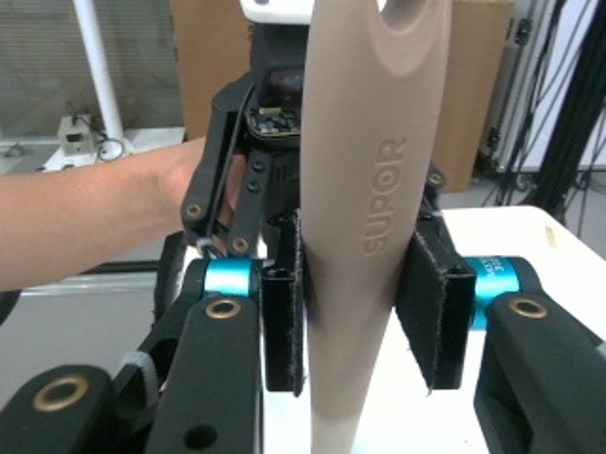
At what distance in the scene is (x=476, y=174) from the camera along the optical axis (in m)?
2.24

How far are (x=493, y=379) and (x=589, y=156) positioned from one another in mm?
2643

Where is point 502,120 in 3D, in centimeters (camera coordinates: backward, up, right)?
(-208.6, 54.7, 102.2)

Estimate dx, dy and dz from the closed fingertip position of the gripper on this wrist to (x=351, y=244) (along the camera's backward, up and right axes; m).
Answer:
(0.029, 0.003, 0.000)

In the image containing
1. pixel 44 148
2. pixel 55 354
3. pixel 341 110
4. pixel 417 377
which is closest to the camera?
pixel 341 110

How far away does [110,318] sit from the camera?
1.34 metres

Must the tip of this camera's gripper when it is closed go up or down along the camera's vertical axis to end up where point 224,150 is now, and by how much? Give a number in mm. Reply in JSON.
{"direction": "up", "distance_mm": 40}

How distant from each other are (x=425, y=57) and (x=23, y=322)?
1591 millimetres

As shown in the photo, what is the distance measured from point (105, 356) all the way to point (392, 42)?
136.4cm

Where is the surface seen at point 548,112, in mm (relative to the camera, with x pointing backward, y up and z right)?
(-1611, 454, 972)

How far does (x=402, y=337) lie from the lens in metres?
0.43

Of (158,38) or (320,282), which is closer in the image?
(320,282)

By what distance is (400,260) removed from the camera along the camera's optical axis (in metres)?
0.09

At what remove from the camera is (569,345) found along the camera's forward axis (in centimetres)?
5.9

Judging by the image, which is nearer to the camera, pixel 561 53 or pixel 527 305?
pixel 527 305

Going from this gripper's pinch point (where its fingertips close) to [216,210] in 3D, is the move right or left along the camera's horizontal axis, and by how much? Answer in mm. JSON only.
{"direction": "left", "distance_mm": 43}

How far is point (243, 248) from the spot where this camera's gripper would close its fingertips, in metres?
0.05

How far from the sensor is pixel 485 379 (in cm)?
7.6

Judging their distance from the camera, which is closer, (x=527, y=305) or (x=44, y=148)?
(x=527, y=305)

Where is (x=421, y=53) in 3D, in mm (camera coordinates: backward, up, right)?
(-63, 27, 18)

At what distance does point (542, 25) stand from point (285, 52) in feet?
7.10

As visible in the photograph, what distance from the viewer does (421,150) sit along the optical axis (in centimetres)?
7.4

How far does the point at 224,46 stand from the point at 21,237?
1.54 metres

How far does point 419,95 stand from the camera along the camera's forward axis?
0.07 metres

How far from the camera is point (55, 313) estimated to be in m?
1.36

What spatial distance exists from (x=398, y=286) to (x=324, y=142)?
4.6 centimetres

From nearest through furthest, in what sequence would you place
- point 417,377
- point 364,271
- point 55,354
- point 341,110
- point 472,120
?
point 341,110 → point 364,271 → point 417,377 → point 55,354 → point 472,120
